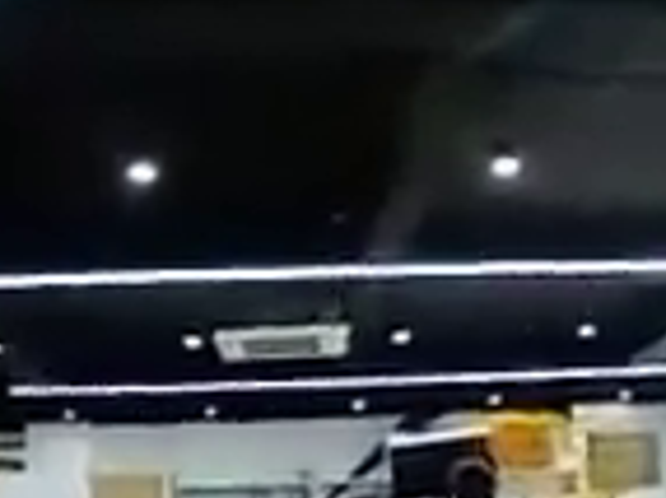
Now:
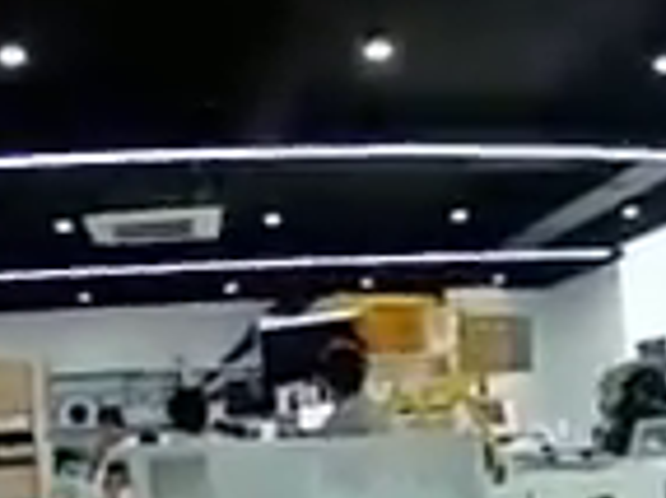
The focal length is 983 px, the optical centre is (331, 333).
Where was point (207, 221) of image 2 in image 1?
[334, 337]
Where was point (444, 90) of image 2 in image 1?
[568, 205]
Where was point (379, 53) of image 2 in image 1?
[505, 169]
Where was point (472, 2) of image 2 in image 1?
[593, 116]
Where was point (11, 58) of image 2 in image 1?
[141, 175]
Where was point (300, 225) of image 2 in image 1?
[427, 342]
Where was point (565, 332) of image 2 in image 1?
out of view
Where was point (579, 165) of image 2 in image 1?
out of view
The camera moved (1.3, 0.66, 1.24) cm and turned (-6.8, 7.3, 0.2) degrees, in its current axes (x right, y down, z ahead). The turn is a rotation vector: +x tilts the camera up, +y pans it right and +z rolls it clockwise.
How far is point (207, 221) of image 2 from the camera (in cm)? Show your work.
In image 1: (334, 337)
Lens distortion: small
Without the rotation = (334, 337) rotated by (6.8, -7.3, -0.2) degrees = (207, 219)
Parallax in y = 219 - 221 = -2 px, too small to triangulate
Depth by eye ~ 569.2 cm
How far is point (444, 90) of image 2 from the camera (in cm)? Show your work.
In image 1: (568, 205)
Lens distortion: too large to triangulate
Depth by eye ~ 525.0 cm
